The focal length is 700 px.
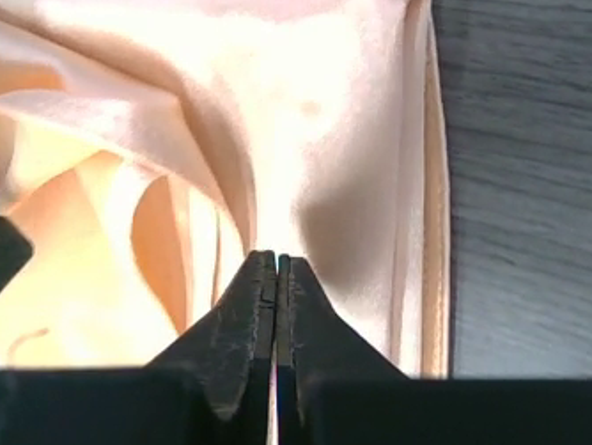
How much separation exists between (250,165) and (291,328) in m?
0.06

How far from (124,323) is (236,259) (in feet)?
0.18

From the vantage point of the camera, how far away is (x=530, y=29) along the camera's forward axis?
0.12 m

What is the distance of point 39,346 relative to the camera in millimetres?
226

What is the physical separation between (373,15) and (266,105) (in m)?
0.03

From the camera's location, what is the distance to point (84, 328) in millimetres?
213

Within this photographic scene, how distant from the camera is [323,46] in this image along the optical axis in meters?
0.13

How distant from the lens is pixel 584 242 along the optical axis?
0.14 meters

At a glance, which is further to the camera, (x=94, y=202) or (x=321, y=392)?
(x=94, y=202)

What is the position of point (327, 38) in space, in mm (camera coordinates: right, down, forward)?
(6, -35, 131)

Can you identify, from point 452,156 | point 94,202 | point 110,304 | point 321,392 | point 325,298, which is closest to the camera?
point 321,392

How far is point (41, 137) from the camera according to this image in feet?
0.53

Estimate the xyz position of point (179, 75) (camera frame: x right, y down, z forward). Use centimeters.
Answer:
(-2.5, -3.2, 15.0)

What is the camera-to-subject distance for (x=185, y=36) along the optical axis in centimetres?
14.5

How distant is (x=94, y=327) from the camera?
8.28 inches

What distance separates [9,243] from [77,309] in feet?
0.16

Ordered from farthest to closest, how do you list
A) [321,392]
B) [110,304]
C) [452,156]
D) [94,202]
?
[110,304]
[94,202]
[452,156]
[321,392]

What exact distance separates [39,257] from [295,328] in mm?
120

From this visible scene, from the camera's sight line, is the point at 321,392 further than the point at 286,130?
No

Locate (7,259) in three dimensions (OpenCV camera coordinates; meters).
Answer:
(-0.069, 0.009, 0.165)

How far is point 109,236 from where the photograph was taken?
0.18m
